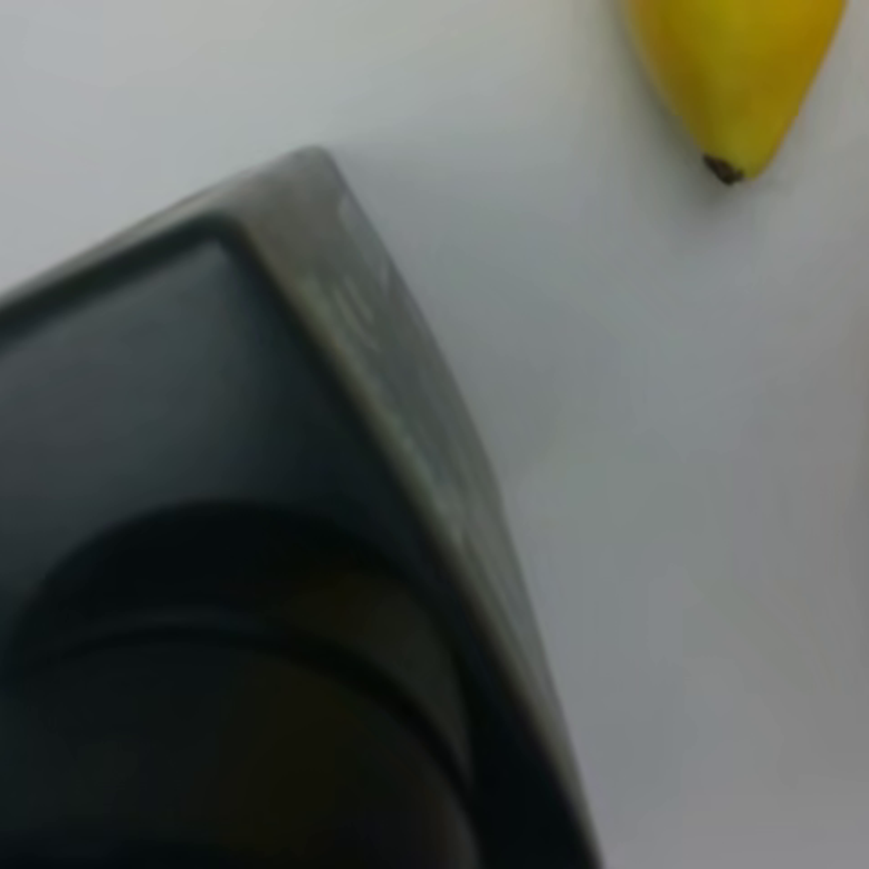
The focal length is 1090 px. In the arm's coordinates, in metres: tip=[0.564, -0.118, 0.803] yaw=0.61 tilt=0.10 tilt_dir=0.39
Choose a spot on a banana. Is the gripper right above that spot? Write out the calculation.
Banana: at (734, 64)
Going straight down, the gripper lands at: (438, 466)
Offset right in the image ≈ 0.037 m
Offset up in the image ≈ 0.063 m
Image right, in the arm's axes = (cos(yaw), sin(yaw)) = (cos(0.61), sin(0.61)) = (0.820, 0.573)
Image up, in the arm's axes = (-sin(yaw), cos(yaw)) = (-0.573, 0.820)
Move = offset right · image right + offset up · image up = 0.037 · (0.820, 0.573) + 0.063 · (-0.573, 0.820) = (-0.006, 0.073) m
New position = tip + move = (0.564, -0.118) + (-0.006, 0.073) = (0.558, -0.045) m
Length of the move = √((-0.006)² + 0.073²) = 0.073 m
Lined up (within 0.02 m)? 0.073 ≥ 0.02, so no
